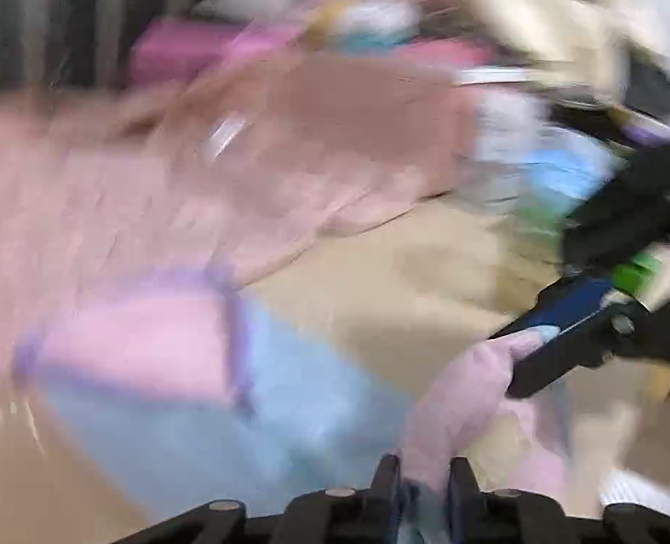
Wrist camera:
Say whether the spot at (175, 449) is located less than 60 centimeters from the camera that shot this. yes
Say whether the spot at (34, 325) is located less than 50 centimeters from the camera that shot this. yes
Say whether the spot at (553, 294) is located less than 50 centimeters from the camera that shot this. yes
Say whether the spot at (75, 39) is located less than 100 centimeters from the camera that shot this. yes
